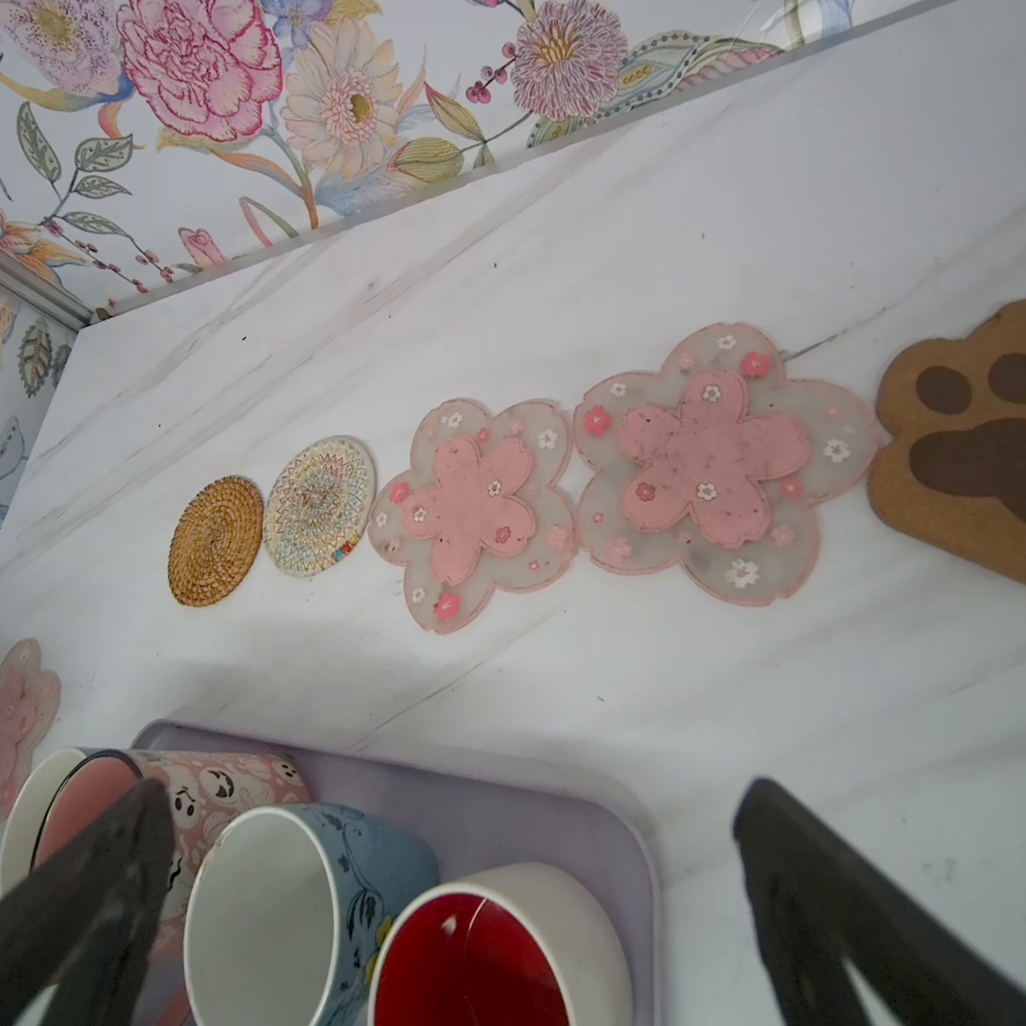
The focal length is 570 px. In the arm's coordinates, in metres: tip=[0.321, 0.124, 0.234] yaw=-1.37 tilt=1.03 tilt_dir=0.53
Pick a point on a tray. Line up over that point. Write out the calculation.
Tray: pixel (545, 804)
Spot straight below the gripper: (662, 803)
Gap right in the picture ≈ -0.056 m
Gap up in the picture ≈ -0.001 m
Picture right, in the arm's axes = (cos(yaw), sin(yaw)) = (cos(-1.37), sin(-1.37)) = (0.199, -0.980)
Picture up, in the arm's axes = (-sin(yaw), cos(yaw)) = (0.980, 0.199)
Move = gap right × picture right + gap up × picture up = -0.056 × (0.199, -0.980) + (-0.001) × (0.980, 0.199) = (-0.012, 0.055) m
Target = tip + move = (0.321, 0.124) + (-0.012, 0.055) = (0.309, 0.179) m
Distance to move = √((-0.012)² + 0.055²) = 0.056 m
Lined up to begin with (within 0.02 m)? 0.056 ≥ 0.02, so no
